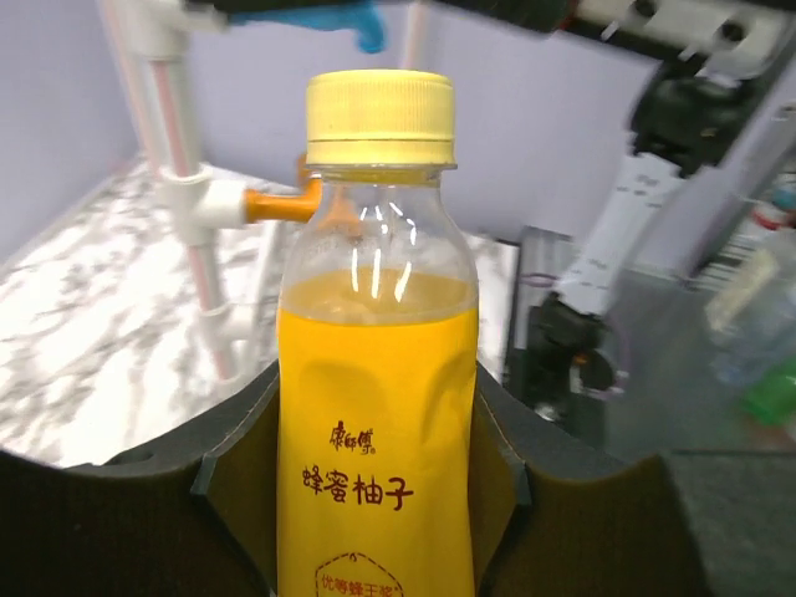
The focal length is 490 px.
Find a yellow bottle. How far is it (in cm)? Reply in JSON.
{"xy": [377, 328], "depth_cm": 9.1}
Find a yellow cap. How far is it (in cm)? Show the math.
Location: (368, 117)
Edge pixels: (307, 118), (453, 118)
Span in the image = 453 - 307 = 146 px
True span ~ 2.8 cm
Distance = focal length * true span / span in the image = 490 * 2.8 / 146 = 9.4 cm
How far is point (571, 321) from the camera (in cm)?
58.2
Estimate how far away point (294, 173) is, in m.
0.924
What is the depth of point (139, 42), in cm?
27.9
